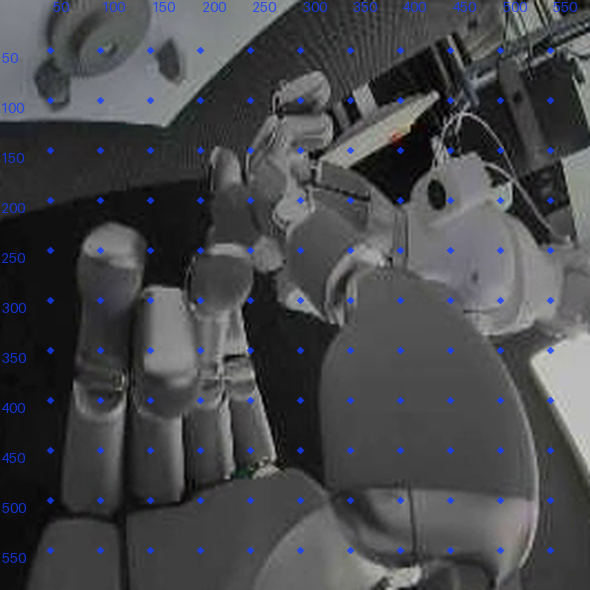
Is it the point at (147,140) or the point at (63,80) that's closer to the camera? point at (63,80)
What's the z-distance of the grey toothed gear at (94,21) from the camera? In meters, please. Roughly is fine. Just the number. 0.11
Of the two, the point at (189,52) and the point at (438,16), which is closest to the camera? point at (189,52)
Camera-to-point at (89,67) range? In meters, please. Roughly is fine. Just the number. 0.12
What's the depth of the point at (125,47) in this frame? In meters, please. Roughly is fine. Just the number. 0.13
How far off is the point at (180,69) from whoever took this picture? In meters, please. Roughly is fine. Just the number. 0.18
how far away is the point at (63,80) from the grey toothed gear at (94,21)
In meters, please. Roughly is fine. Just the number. 0.04
